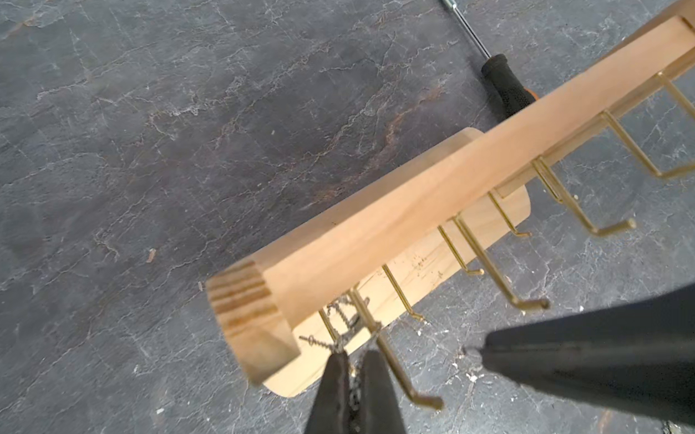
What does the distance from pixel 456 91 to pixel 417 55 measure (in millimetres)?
49

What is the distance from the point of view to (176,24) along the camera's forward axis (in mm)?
308

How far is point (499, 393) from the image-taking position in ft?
0.919

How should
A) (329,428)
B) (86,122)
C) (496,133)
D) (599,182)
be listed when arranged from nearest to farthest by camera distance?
1. (329,428)
2. (496,133)
3. (86,122)
4. (599,182)

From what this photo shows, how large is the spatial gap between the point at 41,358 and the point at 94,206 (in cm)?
9.0

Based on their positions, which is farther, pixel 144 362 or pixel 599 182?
pixel 599 182

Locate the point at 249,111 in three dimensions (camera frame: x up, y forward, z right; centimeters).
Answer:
(8.3, 30.0, -8.0)

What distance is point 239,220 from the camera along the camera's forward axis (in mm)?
278

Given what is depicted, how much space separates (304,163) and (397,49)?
145 millimetres

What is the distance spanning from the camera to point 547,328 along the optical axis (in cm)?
9.0

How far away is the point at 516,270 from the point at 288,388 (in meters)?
0.194

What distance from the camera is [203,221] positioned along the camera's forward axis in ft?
0.897

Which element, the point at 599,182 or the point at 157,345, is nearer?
the point at 157,345

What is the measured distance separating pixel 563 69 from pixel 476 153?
34.5 centimetres

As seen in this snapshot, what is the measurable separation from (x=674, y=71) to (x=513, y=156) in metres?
0.108

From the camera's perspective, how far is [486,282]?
0.982ft

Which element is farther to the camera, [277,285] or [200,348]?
[200,348]

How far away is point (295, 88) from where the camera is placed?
313 mm

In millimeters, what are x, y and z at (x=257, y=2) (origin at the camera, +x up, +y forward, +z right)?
(189, 329, -84)

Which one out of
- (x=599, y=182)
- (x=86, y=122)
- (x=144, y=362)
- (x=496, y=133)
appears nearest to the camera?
(x=496, y=133)

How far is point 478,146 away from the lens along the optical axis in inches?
4.51

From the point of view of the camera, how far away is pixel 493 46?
1.198 ft

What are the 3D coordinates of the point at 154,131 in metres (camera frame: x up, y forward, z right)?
(0.063, 0.283, -0.148)
